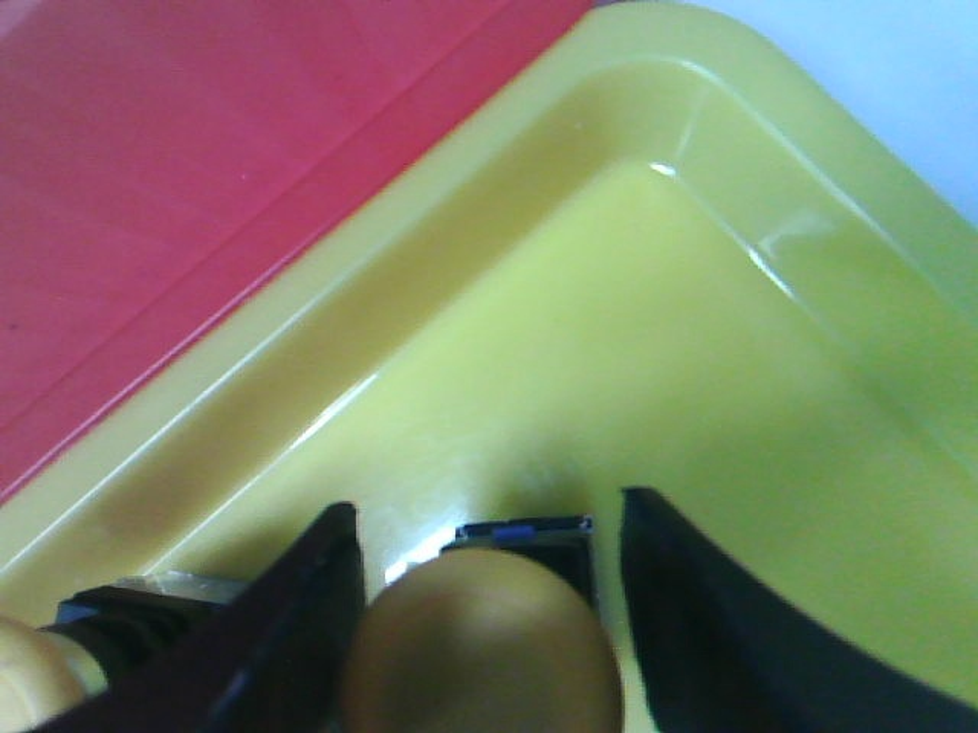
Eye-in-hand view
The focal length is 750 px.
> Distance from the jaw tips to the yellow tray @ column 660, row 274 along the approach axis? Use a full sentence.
Ignoring sideways offset, the yellow tray is ahead of the fingertips along the gripper's axis by 0.079m.
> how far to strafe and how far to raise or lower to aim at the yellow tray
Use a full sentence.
The end effector points straight at the yellow tray after shifting 0.039m to the right and 0.024m up.
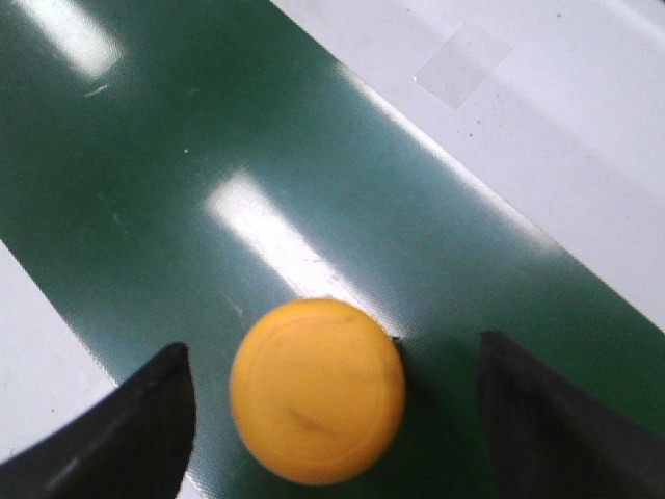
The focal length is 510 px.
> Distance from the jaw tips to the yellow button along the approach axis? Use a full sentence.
Ignoring sideways offset, the yellow button is ahead of the fingertips along the gripper's axis by 0.007m.
